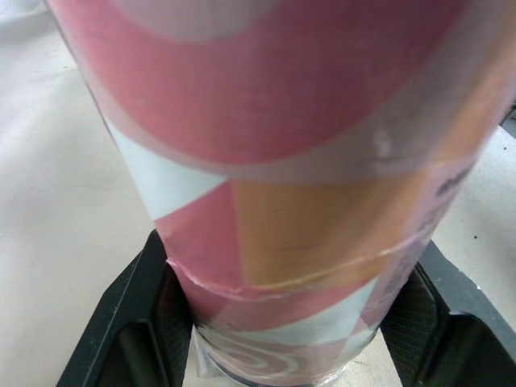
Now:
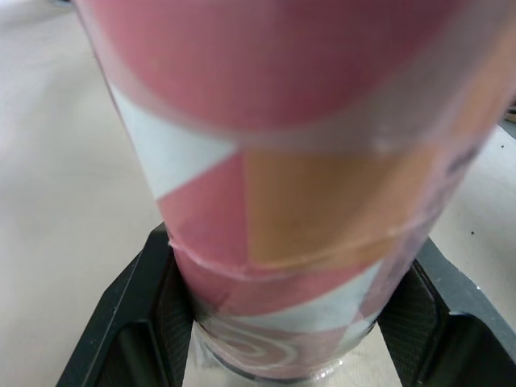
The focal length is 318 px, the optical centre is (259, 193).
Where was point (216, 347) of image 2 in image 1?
[219, 358]
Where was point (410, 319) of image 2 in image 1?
on the gripper
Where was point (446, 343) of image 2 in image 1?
on the gripper
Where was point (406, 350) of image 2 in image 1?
on the gripper
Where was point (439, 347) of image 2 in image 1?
on the gripper
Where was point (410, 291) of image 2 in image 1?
on the gripper
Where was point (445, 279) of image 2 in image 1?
on the gripper
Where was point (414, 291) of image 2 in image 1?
on the gripper
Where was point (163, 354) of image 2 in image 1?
on the gripper
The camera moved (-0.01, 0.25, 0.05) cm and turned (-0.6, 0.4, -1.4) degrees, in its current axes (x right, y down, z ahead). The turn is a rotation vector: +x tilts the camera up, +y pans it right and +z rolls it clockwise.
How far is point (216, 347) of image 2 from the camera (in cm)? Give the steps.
Same point in image 1: (219, 358)
Lens distortion: small
Without the rotation = (219, 358) rotated by (0.6, -0.4, 1.4) degrees = (213, 353)
Parallax in y = 353 - 347 = 6 px, too small to triangulate
Depth by eye ≈ 7.7 cm
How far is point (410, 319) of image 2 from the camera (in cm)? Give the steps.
Same point in image 1: it moves with the camera, so can't triangulate
Depth by eye ≈ 6.6 cm
